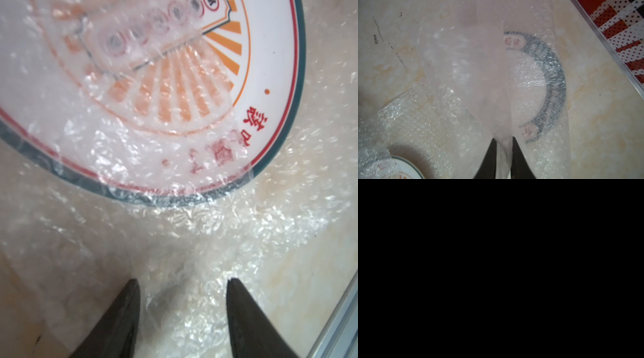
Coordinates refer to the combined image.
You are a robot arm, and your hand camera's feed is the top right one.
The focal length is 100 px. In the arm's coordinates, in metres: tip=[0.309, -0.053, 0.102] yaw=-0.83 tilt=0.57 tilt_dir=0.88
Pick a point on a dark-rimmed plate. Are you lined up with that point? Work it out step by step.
Dark-rimmed plate: pixel (553, 81)
Going straight down, the gripper lands at: (506, 122)
Error right in the picture ≈ 0.082 m
Error up in the picture ≈ 0.071 m
Picture right, in the arm's axes = (cos(yaw), sin(yaw)) = (cos(-0.83), sin(-0.83)) = (0.675, -0.738)
Picture up, in the arm's axes = (-sin(yaw), cos(yaw)) = (0.738, 0.675)
Move = error right × picture right + error up × picture up = 0.082 × (0.675, -0.738) + 0.071 × (0.738, 0.675) = (0.108, -0.013) m
Target = tip + move = (0.309, -0.053) + (0.108, -0.013) = (0.417, -0.066) m
Length of the move = √(0.108² + (-0.013)²) = 0.109 m
Lined up (within 0.02 m)? 0.109 ≥ 0.02, so no
